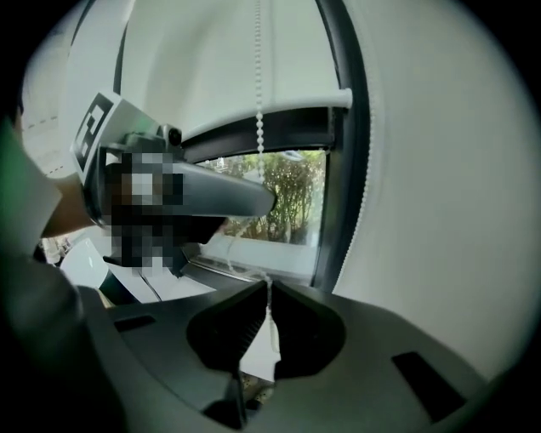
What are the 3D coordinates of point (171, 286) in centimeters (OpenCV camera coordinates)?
(-54.9, 38.4, 55.3)

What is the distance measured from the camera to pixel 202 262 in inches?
24.83

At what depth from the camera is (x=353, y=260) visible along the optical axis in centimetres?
18.3

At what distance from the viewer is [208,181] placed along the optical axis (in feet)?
0.230

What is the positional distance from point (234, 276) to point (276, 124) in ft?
1.959

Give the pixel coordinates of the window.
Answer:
(288, 190)

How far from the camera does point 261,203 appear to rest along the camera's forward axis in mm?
89

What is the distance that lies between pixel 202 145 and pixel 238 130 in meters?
0.097

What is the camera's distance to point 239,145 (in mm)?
226

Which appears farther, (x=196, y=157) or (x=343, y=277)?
(x=196, y=157)

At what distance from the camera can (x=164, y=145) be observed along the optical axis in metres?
0.085

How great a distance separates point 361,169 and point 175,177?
193mm

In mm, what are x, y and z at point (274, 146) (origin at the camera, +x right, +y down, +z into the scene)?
(7, -124, 211)

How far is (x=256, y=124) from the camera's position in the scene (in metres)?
0.198

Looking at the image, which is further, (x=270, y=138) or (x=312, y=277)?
(x=312, y=277)

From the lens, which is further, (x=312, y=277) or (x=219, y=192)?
(x=312, y=277)

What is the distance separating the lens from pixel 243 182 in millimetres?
81

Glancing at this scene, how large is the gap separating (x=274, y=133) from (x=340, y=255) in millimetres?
244
